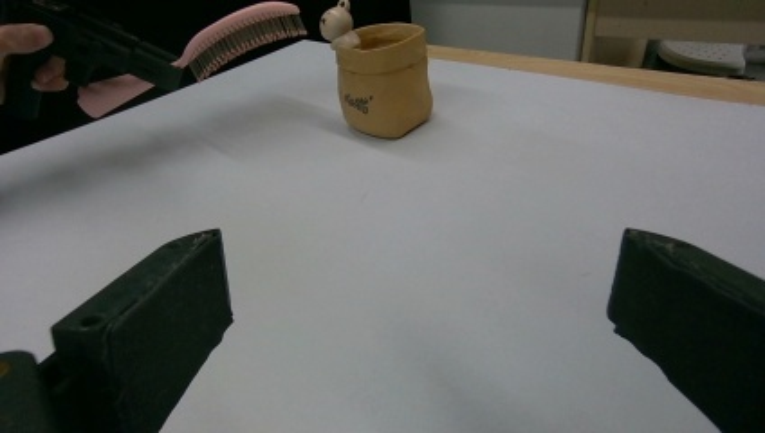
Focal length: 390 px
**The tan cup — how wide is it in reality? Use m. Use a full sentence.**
Measured across, the tan cup comes to 0.077 metres.

